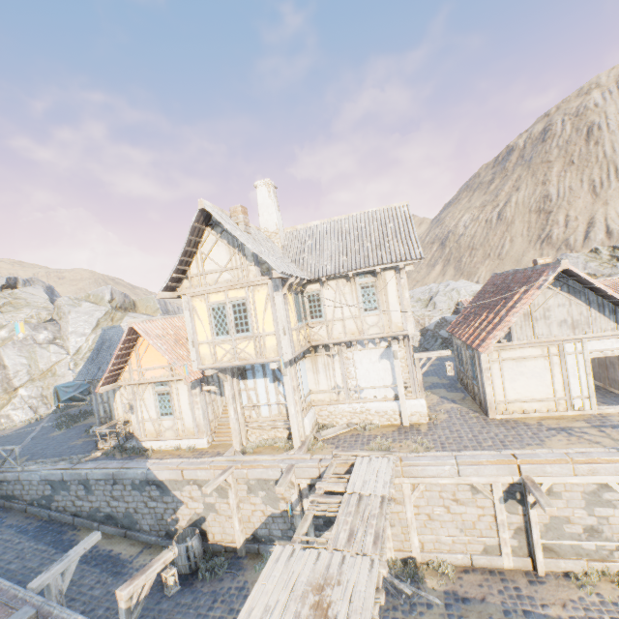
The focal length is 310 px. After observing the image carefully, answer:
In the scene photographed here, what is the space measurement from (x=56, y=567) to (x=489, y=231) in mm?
73685

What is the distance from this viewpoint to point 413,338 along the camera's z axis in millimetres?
30078

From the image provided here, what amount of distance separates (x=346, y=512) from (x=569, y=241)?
184ft

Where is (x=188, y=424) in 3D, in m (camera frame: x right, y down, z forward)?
(-5.78, 5.46, 14.75)

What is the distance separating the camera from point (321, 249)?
14.7m

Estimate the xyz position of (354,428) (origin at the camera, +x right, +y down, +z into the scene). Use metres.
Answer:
(2.04, 5.41, 14.02)

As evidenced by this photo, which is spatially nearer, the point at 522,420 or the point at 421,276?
the point at 522,420

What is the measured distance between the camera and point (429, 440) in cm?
1191

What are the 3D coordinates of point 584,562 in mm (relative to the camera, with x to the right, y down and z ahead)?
(8203, 7540, 9227)

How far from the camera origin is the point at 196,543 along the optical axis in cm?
1171

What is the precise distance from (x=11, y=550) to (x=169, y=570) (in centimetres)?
993

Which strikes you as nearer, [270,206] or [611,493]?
[611,493]

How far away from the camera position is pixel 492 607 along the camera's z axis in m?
8.66

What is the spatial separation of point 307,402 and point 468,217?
7684 cm

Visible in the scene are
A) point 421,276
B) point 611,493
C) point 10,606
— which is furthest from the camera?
point 421,276

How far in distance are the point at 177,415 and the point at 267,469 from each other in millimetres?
5859

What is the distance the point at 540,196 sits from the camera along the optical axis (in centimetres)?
5825

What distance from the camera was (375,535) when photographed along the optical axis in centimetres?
725

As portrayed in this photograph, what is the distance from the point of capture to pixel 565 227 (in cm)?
4931

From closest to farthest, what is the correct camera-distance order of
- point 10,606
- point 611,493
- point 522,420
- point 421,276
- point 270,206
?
1. point 10,606
2. point 611,493
3. point 522,420
4. point 270,206
5. point 421,276

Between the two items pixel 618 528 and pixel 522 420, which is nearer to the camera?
pixel 618 528

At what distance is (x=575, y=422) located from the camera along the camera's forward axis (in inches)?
458

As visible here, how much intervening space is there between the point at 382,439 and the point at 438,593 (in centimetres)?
470
